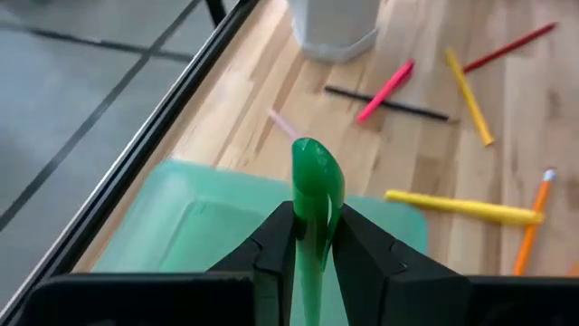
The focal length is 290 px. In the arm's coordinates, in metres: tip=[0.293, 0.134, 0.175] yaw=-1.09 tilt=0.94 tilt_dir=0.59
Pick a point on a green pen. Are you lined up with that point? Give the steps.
Green pen: pixel (315, 181)
Where the gripper would land if lowered straight down: (318, 216)
Offset right in the image ≈ 0.001 m
Offset up in the image ≈ 0.000 m
Image right, in the arm's axes = (cos(yaw), sin(yaw)) = (cos(-1.09), sin(-1.09)) = (0.462, -0.887)
Image up, in the arm's axes = (-sin(yaw), cos(yaw)) = (0.887, 0.462)
Move = offset right * image right + offset up * image up = 0.001 * (0.462, -0.887) + 0.000 * (0.887, 0.462) = (0.000, -0.001) m
Target = tip + move = (0.293, 0.134) + (0.000, -0.001) = (0.293, 0.133) m
Length of the move = sqrt(0.000^2 + (-0.001)^2) = 0.001 m
Lined up (within 0.02 m)? 0.001 < 0.02, so yes
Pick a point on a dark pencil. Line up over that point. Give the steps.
Dark pencil: pixel (387, 102)
Where the gripper would land if lowered straight down: (318, 216)
Offset right in the image ≈ 0.086 m
Offset up in the image ≈ 0.229 m
Image right, in the arm's axes = (cos(yaw), sin(yaw)) = (cos(-1.09), sin(-1.09)) = (0.462, -0.887)
Image up, in the arm's axes = (-sin(yaw), cos(yaw)) = (0.887, 0.462)
Move = offset right * image right + offset up * image up = 0.086 * (0.462, -0.887) + 0.229 * (0.887, 0.462) = (0.243, 0.030) m
Target = tip + move = (0.293, 0.134) + (0.243, 0.030) = (0.536, 0.164) m
Length of the move = sqrt(0.243^2 + 0.030^2) = 0.245 m
Lined up already (within 0.02 m)? 0.245 >= 0.02, so no
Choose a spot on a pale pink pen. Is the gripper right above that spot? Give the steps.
Pale pink pen: pixel (282, 124)
Where the gripper would land if lowered straight down: (318, 216)
Offset right in the image ≈ -0.049 m
Offset up in the image ≈ 0.208 m
Image right, in the arm's axes = (cos(yaw), sin(yaw)) = (cos(-1.09), sin(-1.09)) = (0.462, -0.887)
Image up, in the arm's axes = (-sin(yaw), cos(yaw)) = (0.887, 0.462)
Move = offset right * image right + offset up * image up = -0.049 * (0.462, -0.887) + 0.208 * (0.887, 0.462) = (0.162, 0.140) m
Target = tip + move = (0.293, 0.134) + (0.162, 0.140) = (0.455, 0.274) m
Length of the move = sqrt(0.162^2 + 0.140^2) = 0.214 m
Lined up (within 0.02 m)? 0.214 >= 0.02, so no
